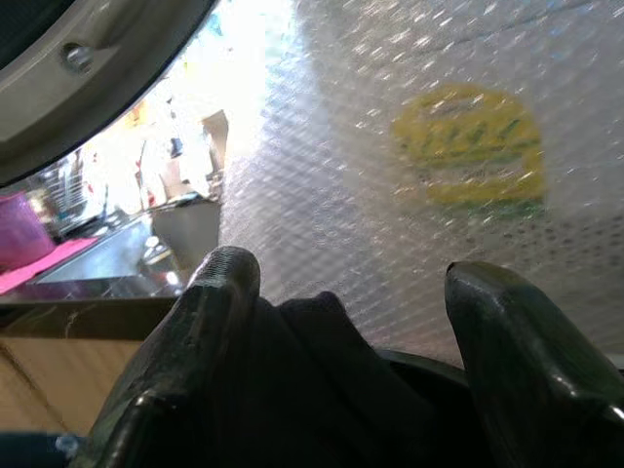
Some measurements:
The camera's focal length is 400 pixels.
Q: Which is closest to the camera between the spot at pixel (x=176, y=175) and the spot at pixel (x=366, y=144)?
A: spot at pixel (x=366, y=144)
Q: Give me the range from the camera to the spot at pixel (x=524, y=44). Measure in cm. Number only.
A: 17.4
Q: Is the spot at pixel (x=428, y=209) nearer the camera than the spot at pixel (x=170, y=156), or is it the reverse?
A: spot at pixel (x=428, y=209)
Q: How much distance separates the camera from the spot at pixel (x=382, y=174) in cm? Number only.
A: 22.5
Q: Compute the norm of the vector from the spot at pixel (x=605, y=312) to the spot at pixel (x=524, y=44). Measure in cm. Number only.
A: 14.8
